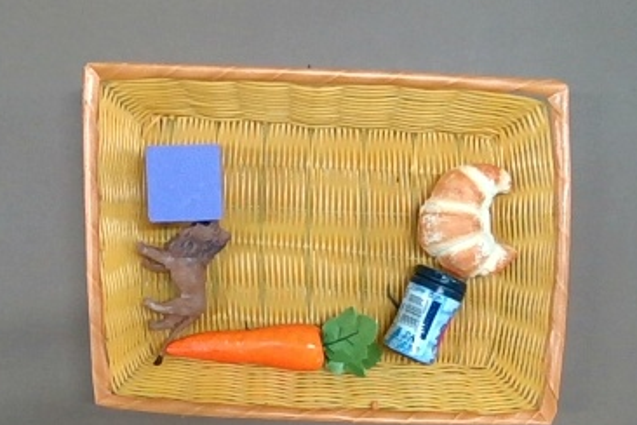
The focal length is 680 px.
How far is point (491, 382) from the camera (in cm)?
60.3
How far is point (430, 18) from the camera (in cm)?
59.3
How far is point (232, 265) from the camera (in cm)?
60.9
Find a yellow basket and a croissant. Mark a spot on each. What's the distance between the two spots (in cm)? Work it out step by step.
Yellow basket: pixel (333, 155), depth ≈ 59.9 cm
Croissant: pixel (456, 236), depth ≈ 56.4 cm
Offset in the image plane ≈ 12.5 cm
Depth offset = 59.9 − 56.4 = 3.5 cm
Straight-line distance = √(offset in the image plane² + depth offset²) = √(12.5² + 3.5²) = 13.0 cm
